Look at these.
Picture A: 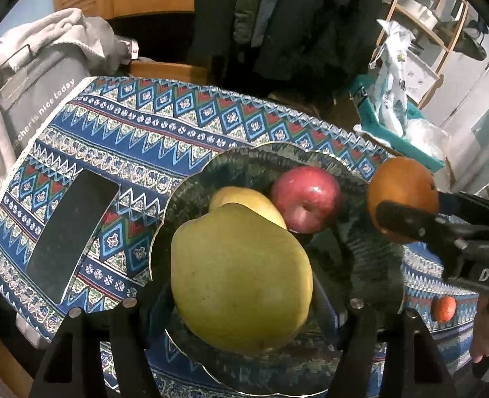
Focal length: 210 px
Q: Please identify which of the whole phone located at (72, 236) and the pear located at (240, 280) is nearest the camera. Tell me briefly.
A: The pear, I think.
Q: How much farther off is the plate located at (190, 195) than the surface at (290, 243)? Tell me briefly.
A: Around 9.8 cm, I think.
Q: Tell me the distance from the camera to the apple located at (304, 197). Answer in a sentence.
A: It's about 18.2 cm away.
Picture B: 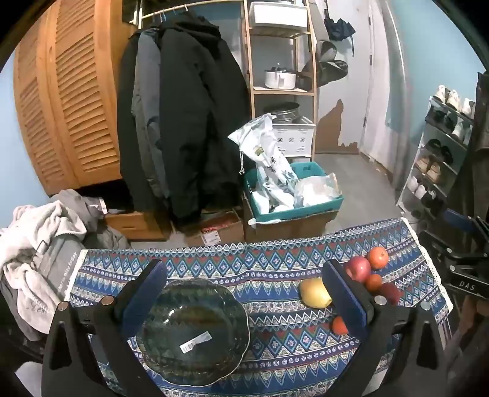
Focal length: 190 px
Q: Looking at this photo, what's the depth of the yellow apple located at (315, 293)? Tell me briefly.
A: Looks like 33.8 cm.
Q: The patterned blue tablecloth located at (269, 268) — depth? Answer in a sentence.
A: I'd estimate 43.3 cm.
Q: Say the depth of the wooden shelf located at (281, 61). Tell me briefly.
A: Approximately 80.4 cm.
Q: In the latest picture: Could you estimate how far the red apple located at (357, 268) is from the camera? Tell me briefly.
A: 36.0 cm.
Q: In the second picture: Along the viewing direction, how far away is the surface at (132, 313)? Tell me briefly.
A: About 6.2 cm from the camera.
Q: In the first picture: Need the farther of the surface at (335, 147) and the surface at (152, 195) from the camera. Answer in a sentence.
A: I think the surface at (335, 147).
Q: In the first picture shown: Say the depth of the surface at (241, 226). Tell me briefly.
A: Close to 8.3 cm.
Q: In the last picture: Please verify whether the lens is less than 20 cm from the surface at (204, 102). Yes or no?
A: no
